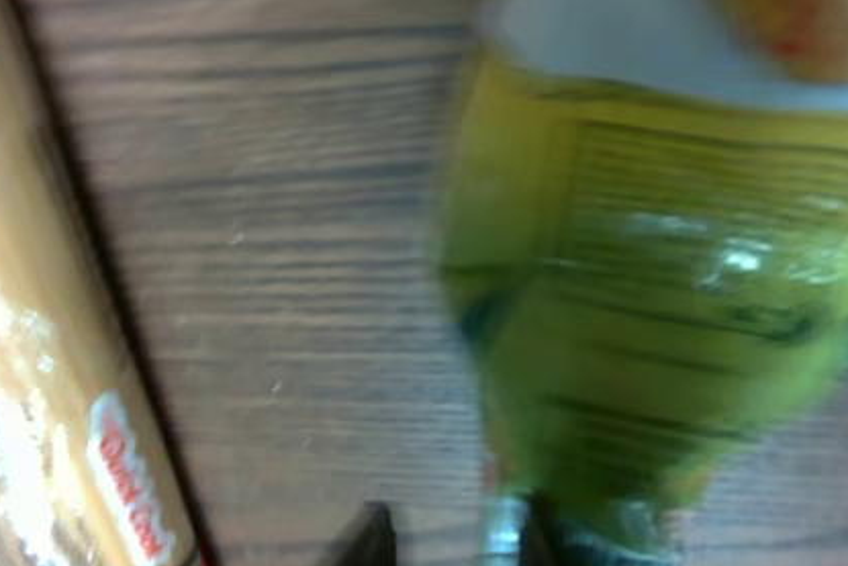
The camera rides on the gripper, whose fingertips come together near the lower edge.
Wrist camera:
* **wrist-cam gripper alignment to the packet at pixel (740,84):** 40 mm to the right / 60 mm up.
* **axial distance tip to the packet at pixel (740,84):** 25 mm.
